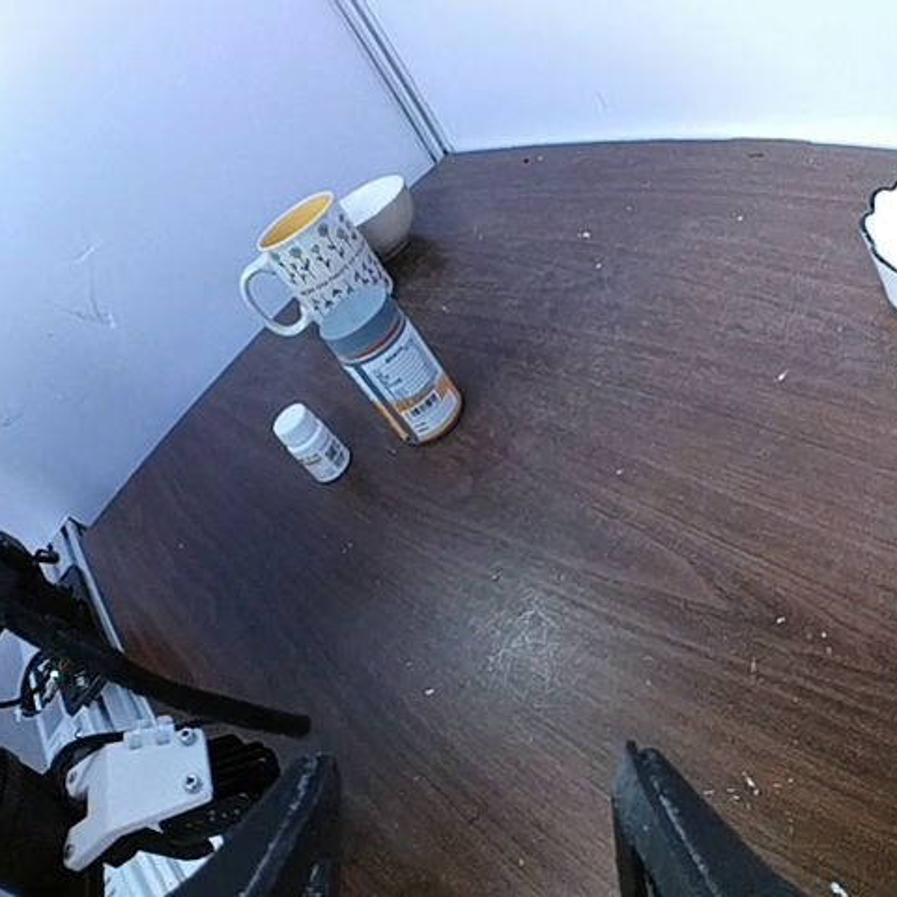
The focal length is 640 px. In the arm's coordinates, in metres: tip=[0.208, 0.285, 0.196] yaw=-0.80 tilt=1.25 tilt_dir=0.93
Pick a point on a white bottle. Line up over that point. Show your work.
White bottle: pixel (311, 440)
Where the gripper would land: (681, 869)
Gap right in the image: about -0.195 m
Gap up in the image: about 0.297 m
Image right, in the arm's axes = (cos(yaw), sin(yaw)) = (cos(-0.80), sin(-0.80)) = (0.697, -0.717)
Image up, in the arm's axes = (-sin(yaw), cos(yaw)) = (0.717, 0.697)
Move = gap right * image right + gap up * image up = -0.195 * (0.697, -0.717) + 0.297 * (0.717, 0.697) = (0.077, 0.347) m
Goal = tip + move = (0.208, 0.285) + (0.077, 0.347) = (0.285, 0.632) m
Length of the move = sqrt(0.077^2 + 0.347^2) = 0.355 m
Lined up before moving (within 0.02 m)? 0.355 >= 0.02, so no
